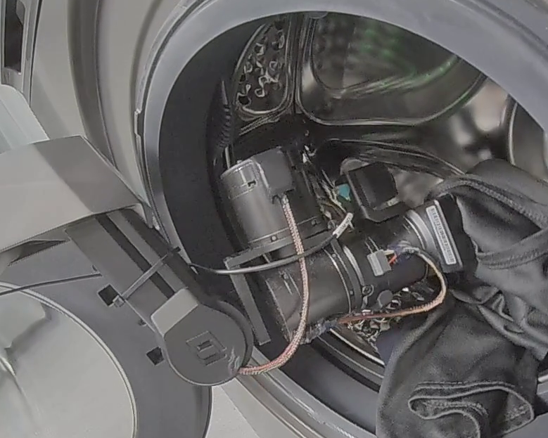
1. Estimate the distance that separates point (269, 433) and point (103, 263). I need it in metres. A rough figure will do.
About 0.36m.
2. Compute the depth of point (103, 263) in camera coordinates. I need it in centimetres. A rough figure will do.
About 21cm.
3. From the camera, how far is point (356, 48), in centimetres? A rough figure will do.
About 45cm.
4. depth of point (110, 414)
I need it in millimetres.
About 343mm.
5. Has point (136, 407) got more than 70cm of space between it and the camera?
Nope.
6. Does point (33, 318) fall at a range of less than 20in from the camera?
Yep.
